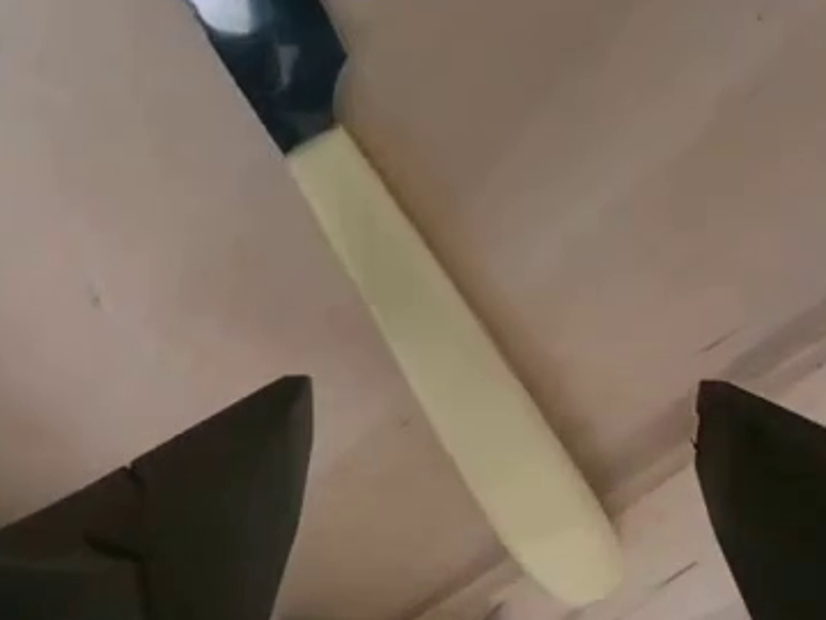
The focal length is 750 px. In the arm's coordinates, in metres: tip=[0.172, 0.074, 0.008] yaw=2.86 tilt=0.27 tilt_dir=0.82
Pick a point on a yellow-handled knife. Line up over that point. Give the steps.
Yellow-handled knife: at (439, 370)
Where the gripper would land: (521, 319)
Error right in the picture ≈ -0.013 m
Error up in the picture ≈ -0.008 m
Picture right, in the arm's axes = (cos(yaw), sin(yaw)) = (cos(2.86), sin(2.86)) = (-0.961, 0.278)
Picture up, in the arm's axes = (-sin(yaw), cos(yaw)) = (-0.278, -0.961)
Move = error right * picture right + error up * picture up = -0.013 * (-0.961, 0.278) + (-0.008) * (-0.278, -0.961) = (0.015, 0.004) m
Goal = tip + move = (0.172, 0.074) + (0.015, 0.004) = (0.187, 0.078) m
Length of the move = sqrt(0.015^2 + 0.004^2) = 0.016 m
Lined up before the move (within 0.02 m)? 0.016 < 0.02, so yes
